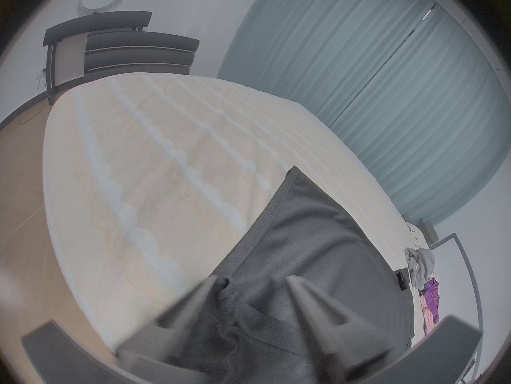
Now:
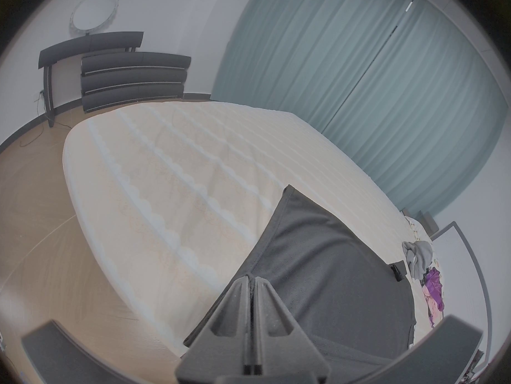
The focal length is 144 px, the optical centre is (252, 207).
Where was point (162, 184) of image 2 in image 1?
[132, 147]
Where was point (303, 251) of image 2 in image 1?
[307, 249]
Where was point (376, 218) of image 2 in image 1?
[382, 219]
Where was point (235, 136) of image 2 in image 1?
[235, 110]
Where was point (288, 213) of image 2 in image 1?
[291, 200]
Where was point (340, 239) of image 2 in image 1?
[349, 238]
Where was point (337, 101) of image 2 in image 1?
[347, 97]
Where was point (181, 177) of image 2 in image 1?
[158, 142]
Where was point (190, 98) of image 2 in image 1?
hidden
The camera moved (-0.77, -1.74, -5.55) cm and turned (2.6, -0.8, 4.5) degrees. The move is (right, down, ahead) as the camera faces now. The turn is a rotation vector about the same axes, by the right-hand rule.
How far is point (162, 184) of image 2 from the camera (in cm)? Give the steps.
Match in image 1: (132, 147)
Lens distortion: too large to triangulate
Estimated depth ≈ 18.4 cm
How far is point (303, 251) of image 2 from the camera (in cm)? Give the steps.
Match in image 1: (307, 249)
Lens distortion: small
Corrected for the turn = (307, 249) rotated by (-2.6, 0.8, -4.5) degrees = (314, 252)
Disparity in x = 314 − 303 = 11 px
Pixels from centre = 314 − 252 = 62 px
Depth = (focal length × move right − pixels from centre × move ahead) ÷ disparity = (144 × (-0.77) − 62 × (-5.55)) ÷ 11 = (-110.88 − (-344.1)) ÷ 11 = 233.22 ÷ 11 = 21.2 cm
